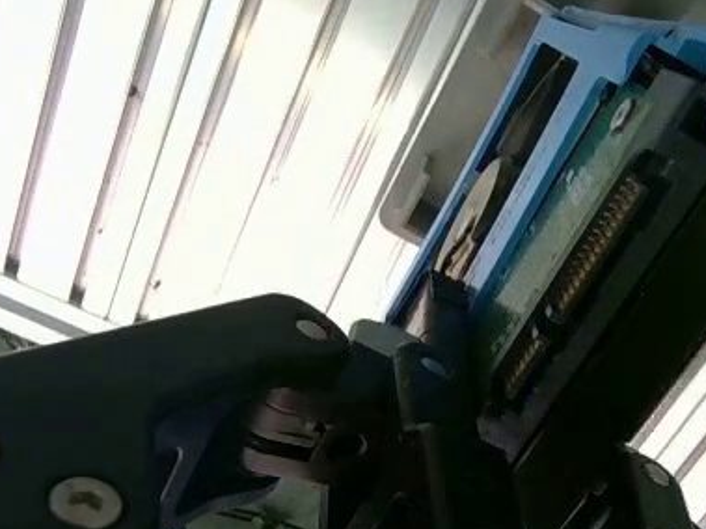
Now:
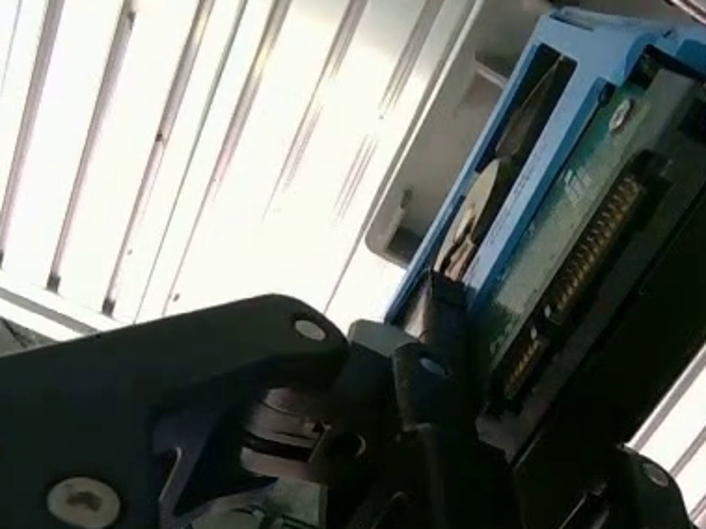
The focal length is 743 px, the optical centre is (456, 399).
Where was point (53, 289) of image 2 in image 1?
[11, 274]
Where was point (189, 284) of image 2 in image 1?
[169, 270]
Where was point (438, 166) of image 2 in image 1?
[464, 128]
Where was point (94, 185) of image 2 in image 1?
[55, 152]
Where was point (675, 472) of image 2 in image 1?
out of view
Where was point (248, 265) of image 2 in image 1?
[240, 248]
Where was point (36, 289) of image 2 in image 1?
out of view
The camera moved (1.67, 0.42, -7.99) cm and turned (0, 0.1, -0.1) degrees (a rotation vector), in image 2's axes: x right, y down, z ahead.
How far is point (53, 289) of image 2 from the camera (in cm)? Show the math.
Match in image 1: (11, 274)
Lens distortion: small
With the camera's turn undone = (11, 274) rotated by (0, -0.1, 0.1) degrees = (9, 273)
Parallax in x = 9 - 53 = -44 px
Pixels from centre = 9 - 456 = -447 px
Depth = (focal length × move right - pixels from centre × move ahead) / parallax = (743 × 1.67 - (-447) × (-7.99)) / (-44) = (1240.81 - 3571.53) / (-44) = -2330.72 / (-44) = 53.0 cm
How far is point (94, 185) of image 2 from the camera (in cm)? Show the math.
Match in image 1: (55, 152)
Lens distortion: small
With the camera's turn undone = (55, 152) rotated by (0, -0.1, 0.1) degrees = (54, 151)
Parallax in x = 54 - 94 = -40 px
Pixels from centre = 54 - 456 = -402 px
Depth = (focal length × move right - pixels from centre × move ahead) / parallax = (743 × 1.67 - (-402) × (-7.99)) / (-40) = (1240.81 - 3211.98) / (-40) = -1971.17 / (-40) = 49.3 cm
